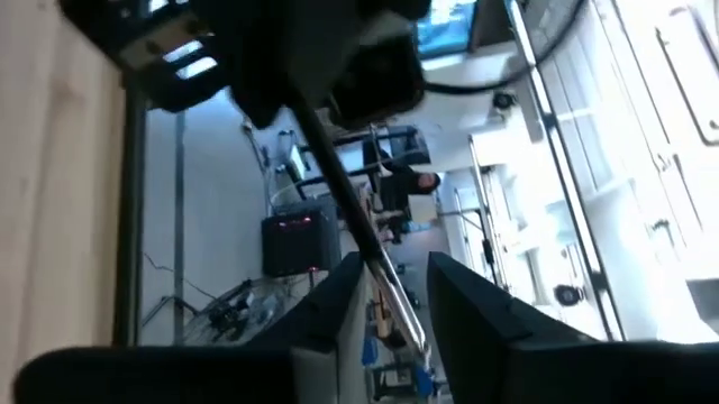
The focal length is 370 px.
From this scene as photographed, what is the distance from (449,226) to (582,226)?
1.646 meters

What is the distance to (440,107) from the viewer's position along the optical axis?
18.389 ft

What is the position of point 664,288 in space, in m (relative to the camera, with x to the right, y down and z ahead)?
(2.661, 0.783, 3.217)

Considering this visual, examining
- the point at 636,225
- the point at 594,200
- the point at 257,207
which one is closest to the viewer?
the point at 257,207

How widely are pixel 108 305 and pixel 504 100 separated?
557.6cm

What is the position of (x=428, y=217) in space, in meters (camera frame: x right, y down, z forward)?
(0.525, 0.132, 3.097)

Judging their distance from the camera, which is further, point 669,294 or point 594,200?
point 594,200

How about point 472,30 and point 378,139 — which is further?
point 472,30

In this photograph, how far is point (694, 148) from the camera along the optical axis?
2.816 m

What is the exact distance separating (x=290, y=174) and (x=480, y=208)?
2.710 metres

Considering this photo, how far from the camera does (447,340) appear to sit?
0.280 ft

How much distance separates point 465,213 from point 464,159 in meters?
0.822

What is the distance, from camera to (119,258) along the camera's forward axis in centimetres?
41.8

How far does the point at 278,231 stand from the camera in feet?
9.548

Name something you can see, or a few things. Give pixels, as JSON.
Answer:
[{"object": "paintbrush", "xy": [358, 235]}]

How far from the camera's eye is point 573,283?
425.1 centimetres

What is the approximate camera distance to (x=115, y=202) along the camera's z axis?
0.430 m

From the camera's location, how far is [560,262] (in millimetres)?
4402
